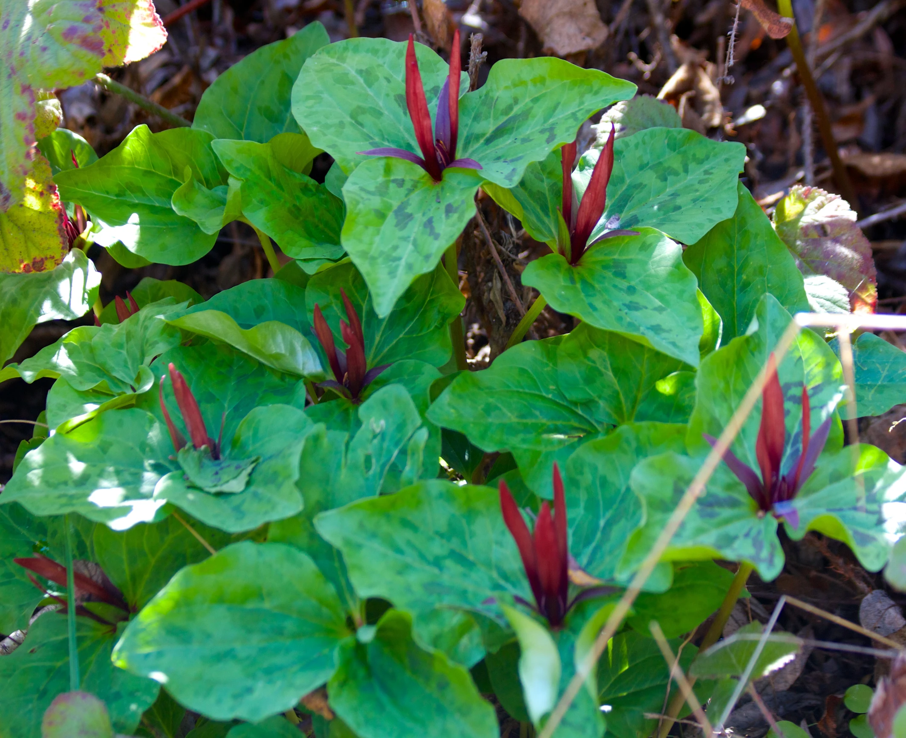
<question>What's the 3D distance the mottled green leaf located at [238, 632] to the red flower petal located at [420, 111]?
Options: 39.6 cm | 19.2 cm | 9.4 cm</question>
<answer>19.2 cm</answer>
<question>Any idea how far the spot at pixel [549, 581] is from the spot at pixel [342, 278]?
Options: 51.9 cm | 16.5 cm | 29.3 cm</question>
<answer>16.5 cm</answer>
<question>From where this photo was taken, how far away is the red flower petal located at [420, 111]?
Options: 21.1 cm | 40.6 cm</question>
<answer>40.6 cm</answer>
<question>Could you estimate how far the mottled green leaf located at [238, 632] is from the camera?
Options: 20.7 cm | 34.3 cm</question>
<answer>34.3 cm</answer>
